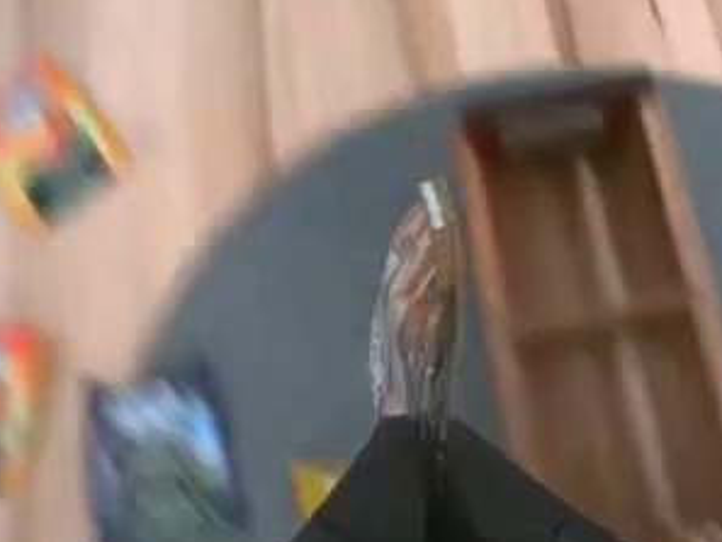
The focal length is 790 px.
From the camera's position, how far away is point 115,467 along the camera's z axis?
32.0 centimetres

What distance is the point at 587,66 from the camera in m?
0.365

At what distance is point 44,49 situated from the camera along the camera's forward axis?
16.76 inches

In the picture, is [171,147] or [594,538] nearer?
[594,538]

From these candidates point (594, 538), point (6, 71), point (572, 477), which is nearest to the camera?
point (594, 538)

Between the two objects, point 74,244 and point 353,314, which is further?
point 74,244

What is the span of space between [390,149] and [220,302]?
0.344 feet

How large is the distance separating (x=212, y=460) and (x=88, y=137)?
0.180 metres

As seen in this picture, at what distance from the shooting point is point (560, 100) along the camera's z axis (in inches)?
11.53

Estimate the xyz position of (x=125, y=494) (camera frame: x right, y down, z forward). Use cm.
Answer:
(-9.8, 9.3, 31.9)

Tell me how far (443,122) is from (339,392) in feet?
0.436

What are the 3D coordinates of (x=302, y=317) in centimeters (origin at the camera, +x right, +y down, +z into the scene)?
(-2.6, 2.1, 34.7)

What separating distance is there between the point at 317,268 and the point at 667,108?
16.8cm

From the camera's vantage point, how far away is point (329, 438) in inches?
12.87

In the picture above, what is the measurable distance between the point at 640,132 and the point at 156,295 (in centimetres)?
21.9

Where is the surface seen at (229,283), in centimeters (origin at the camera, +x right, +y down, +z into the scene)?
(-6.0, 0.6, 35.9)

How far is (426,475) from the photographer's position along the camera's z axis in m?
0.085

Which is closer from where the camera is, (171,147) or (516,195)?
(516,195)

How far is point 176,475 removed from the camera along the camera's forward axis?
0.321 metres

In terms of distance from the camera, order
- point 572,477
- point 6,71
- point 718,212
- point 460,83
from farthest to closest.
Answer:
point 6,71, point 460,83, point 718,212, point 572,477

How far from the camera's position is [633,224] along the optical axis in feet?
1.028

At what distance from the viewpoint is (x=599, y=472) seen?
297 millimetres

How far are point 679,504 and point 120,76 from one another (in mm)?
329
